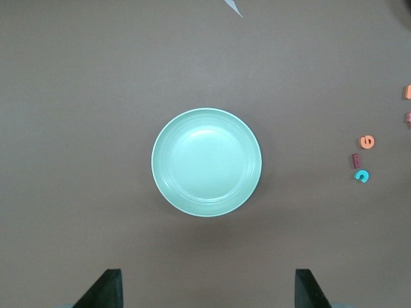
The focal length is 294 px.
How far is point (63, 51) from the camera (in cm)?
52.0
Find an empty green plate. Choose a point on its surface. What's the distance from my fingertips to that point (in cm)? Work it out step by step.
Where the fingertips would meet: pixel (209, 275), depth ≈ 16.4 cm
Empty green plate: pixel (206, 163), depth ≈ 54.9 cm
Ahead = object depth − fingertip depth = 54.9 − 16.4 = 38.5 cm
Right of the fingertips ≈ -3.0 cm
Down from the fingertips ≈ -6.5 cm
Distance = √(ahead² + right² + down²) = √(38.5² + (-3.0)² + (-6.5)²) = 39.2 cm
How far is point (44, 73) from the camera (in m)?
0.523
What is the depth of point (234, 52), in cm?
52.9
